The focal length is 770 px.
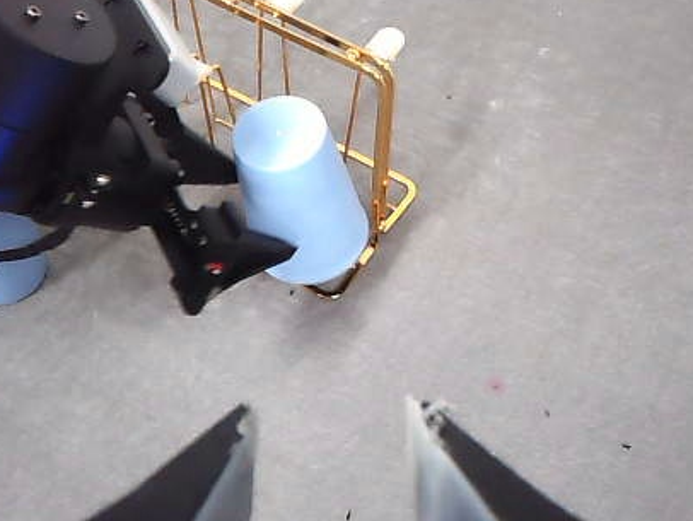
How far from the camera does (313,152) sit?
40.1 cm

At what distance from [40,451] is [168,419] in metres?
0.080

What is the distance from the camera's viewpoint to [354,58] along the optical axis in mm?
427

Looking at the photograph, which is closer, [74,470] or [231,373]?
[74,470]

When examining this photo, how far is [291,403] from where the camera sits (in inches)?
19.85

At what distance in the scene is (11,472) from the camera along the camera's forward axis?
0.474 meters

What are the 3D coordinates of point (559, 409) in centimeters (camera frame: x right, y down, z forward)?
(14.0, 9.8, 50.6)

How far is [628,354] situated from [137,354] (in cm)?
33.5

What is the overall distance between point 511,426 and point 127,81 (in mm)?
319

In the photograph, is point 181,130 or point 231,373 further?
point 231,373

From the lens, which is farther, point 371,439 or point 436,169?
point 436,169

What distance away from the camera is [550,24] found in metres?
0.706

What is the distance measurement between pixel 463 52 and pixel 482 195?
6.26 inches

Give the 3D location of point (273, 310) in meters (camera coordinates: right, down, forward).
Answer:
(-0.051, 0.035, 0.542)

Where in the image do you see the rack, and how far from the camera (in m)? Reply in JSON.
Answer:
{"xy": [282, 12], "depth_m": 0.422}

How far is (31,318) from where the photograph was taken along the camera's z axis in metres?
0.532

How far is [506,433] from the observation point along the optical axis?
49.7 centimetres

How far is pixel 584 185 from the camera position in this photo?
23.93 inches
